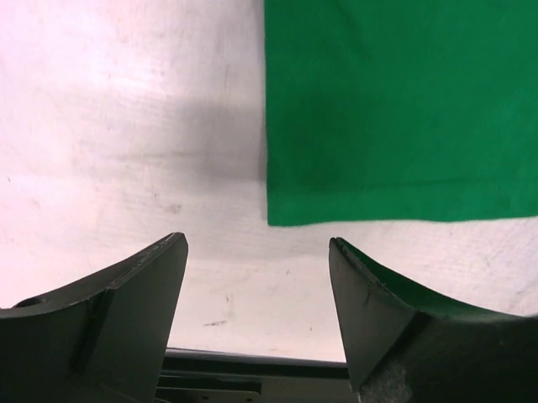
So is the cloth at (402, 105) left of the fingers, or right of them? right
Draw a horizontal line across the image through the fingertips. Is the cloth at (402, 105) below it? no
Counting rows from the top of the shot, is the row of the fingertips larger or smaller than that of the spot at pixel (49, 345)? smaller
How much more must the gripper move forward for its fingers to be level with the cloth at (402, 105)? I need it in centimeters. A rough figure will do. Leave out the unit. 5
